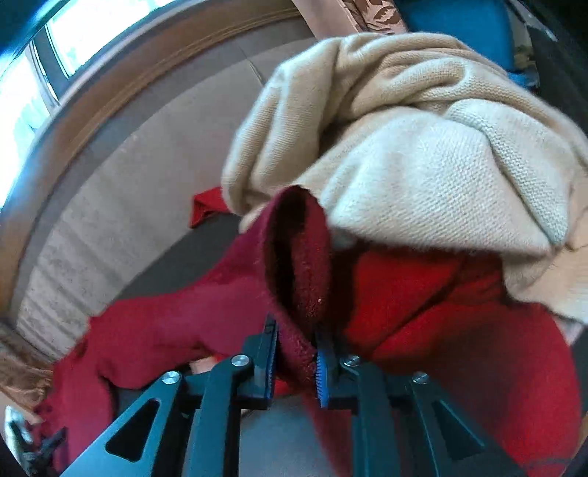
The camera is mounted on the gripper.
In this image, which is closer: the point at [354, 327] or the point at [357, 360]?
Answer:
The point at [357, 360]
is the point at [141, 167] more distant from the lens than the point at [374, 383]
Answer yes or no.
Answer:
Yes
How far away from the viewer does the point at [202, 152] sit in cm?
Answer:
41.9 centimeters
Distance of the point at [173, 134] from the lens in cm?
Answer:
37.5 centimeters
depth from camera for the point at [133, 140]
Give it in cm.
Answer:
34.2 centimeters
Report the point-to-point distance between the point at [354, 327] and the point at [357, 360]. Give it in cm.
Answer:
3.6 centimeters
